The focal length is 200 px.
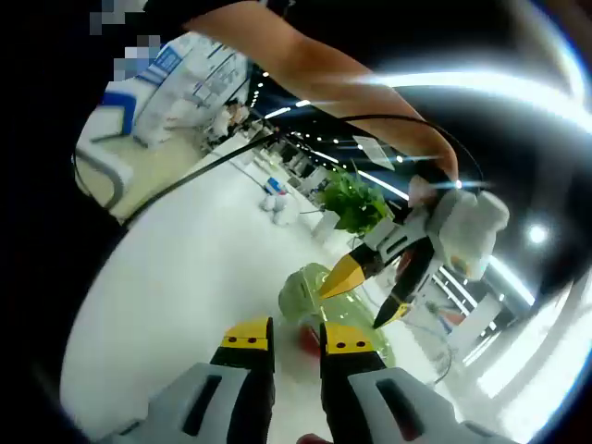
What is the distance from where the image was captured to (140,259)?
12.2 centimetres

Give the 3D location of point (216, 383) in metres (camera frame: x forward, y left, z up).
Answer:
(0.046, 0.031, -0.054)

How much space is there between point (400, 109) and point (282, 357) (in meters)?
0.31

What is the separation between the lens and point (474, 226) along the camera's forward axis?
12.7cm

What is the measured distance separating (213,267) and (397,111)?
281mm

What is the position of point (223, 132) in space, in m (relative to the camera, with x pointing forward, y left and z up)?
(3.468, 1.740, 1.994)

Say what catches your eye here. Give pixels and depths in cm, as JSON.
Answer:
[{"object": "red tomato", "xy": [305, 339], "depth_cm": 23.0}, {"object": "lid", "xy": [301, 291], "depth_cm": 17.4}, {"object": "green plant", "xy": [356, 205], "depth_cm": 66.9}]

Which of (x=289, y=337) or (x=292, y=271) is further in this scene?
(x=292, y=271)

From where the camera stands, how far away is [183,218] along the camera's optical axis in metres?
0.22

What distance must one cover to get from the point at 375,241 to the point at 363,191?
1.719ft

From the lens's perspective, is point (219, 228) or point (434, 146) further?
point (219, 228)

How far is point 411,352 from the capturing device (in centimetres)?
55.3

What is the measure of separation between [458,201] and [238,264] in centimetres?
27.4

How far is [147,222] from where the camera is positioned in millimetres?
158

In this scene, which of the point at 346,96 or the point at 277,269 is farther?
the point at 277,269

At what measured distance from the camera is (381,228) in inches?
7.14

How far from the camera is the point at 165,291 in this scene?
0.12 meters

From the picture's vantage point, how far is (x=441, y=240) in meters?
0.16
